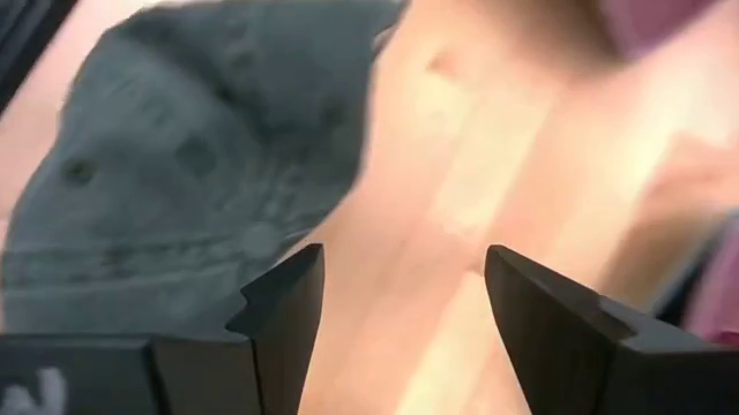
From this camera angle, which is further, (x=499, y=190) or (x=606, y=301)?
(x=499, y=190)

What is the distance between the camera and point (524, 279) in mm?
84

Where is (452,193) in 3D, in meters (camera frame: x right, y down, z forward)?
(0.062, -0.011, 0.275)

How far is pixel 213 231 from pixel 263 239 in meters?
0.02

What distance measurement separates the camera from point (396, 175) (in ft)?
0.89

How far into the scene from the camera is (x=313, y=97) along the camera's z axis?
13.8 centimetres

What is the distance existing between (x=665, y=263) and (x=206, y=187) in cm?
32.5

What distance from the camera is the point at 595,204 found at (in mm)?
283

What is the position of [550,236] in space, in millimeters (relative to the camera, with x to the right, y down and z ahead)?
(135, 21, 278)

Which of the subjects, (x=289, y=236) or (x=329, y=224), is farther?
(x=329, y=224)

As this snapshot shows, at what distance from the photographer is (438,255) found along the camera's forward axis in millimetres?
271

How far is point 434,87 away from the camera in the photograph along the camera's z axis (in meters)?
0.28

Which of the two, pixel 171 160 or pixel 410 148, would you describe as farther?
pixel 410 148

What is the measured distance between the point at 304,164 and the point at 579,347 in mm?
110

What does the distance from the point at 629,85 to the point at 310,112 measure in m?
0.28

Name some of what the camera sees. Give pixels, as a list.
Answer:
- green hat [191, 173]

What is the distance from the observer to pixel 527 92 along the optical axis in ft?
0.94

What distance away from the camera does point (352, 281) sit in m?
0.27
